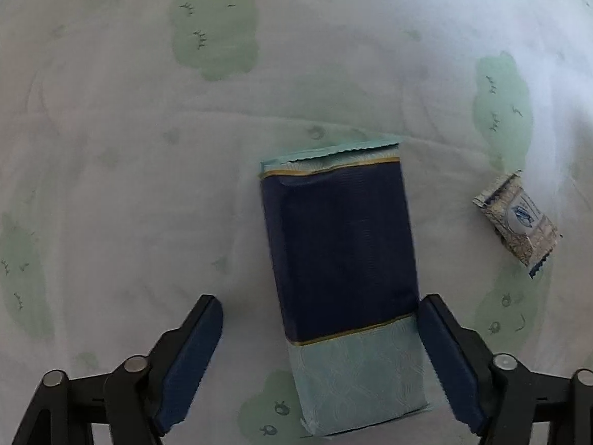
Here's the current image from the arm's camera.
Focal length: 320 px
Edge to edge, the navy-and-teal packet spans 0.051 m.
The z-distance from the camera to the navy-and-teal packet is 0.109 m.
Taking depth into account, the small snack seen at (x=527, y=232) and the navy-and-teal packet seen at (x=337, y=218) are 0.090 m apart.
